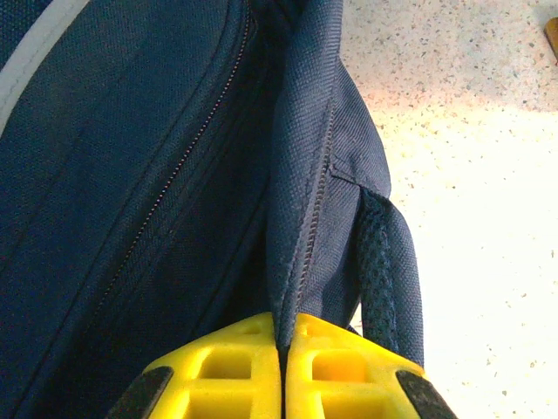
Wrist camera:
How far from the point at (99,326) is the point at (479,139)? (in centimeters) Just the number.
23.8
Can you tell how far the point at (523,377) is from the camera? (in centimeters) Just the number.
19.2
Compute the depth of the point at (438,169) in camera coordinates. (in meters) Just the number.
0.217
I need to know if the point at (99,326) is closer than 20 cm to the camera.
Yes
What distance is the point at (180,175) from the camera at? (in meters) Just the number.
0.107
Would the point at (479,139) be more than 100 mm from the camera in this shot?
Yes
